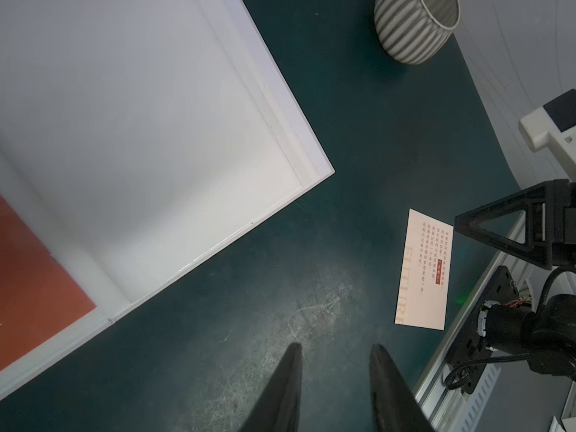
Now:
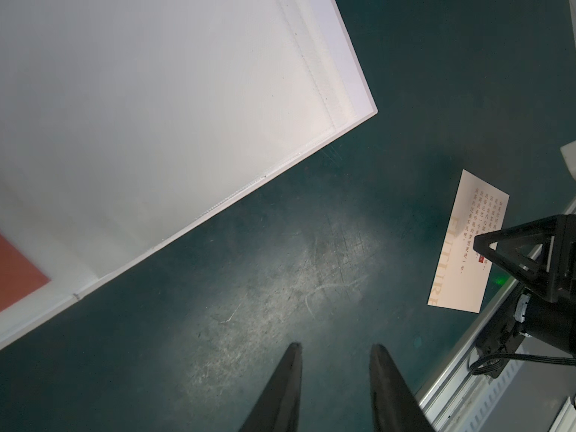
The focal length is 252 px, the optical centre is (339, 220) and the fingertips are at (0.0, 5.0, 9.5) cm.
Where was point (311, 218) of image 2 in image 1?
[288, 253]
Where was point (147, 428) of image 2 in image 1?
out of view
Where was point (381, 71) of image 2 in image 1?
[334, 143]
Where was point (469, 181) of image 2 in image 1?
[416, 217]
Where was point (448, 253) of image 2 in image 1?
[407, 277]
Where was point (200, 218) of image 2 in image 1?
[204, 256]
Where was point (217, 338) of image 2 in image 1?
[215, 356]
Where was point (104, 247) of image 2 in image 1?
[133, 277]
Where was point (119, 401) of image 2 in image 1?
[135, 413]
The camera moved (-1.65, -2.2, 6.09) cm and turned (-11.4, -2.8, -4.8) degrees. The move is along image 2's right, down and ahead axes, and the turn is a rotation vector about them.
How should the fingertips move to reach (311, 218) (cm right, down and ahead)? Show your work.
Match in image 1: (288, 253)
Lens distortion: small, but non-square pixels can throw off triangulation
Depth: about 19.5 cm
Right of the camera = (x - centre x) * depth / focal length = (311 - 339) * 19.5 / 252 = -2.2 cm
Down from the camera = (y - centre y) * depth / focal length = (218 - 220) * 19.5 / 252 = -0.2 cm
From the fingertips = (right, down, depth) - fingertips = (-2.2, -0.2, 19.5) - (0.0, 5.0, 9.5) = (-2.2, -5.2, 10.0) cm
Between the fingers? no
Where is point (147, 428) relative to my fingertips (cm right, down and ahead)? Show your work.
Match in image 1: out of view, so can't triangulate
Depth: about 16.0 cm
Right of the camera: about -12.2 cm
Down from the camera: about 12.4 cm
From the fingertips = (right, down, depth) - fingertips = (-12.2, 12.4, 16.0) - (0.0, 5.0, 9.5) = (-12.2, 7.4, 6.5) cm
Between the fingers? no
